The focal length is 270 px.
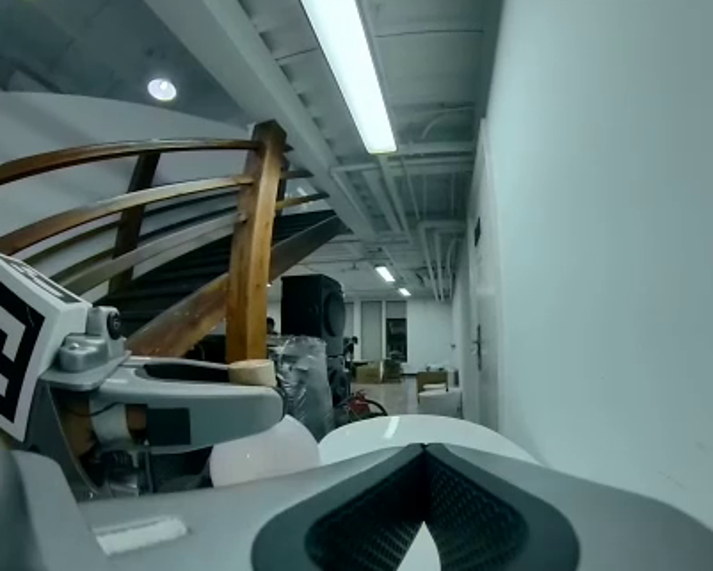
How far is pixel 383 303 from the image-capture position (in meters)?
4.337

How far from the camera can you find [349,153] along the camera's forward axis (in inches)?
81.70

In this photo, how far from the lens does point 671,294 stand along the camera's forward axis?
0.154 metres

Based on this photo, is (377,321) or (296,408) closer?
(296,408)

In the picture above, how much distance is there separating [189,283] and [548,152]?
1639mm

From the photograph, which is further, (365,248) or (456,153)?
(365,248)

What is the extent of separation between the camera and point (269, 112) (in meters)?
1.451

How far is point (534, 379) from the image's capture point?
0.554 metres

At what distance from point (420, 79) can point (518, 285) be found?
133.2 centimetres

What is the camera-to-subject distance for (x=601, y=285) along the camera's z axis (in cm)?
28.5

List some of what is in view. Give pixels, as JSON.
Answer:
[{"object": "bottle", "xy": [262, 449]}]

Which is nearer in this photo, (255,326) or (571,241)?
(571,241)

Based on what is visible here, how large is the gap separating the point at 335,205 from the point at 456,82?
144.9 centimetres

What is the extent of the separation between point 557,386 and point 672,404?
1.023 ft

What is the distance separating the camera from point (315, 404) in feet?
5.863

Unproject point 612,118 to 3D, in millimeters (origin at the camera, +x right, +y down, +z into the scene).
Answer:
(312, -237, 230)

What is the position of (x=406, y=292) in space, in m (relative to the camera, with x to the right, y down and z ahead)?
(0.721, 0.098, 3.953)

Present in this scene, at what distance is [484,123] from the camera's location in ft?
3.548
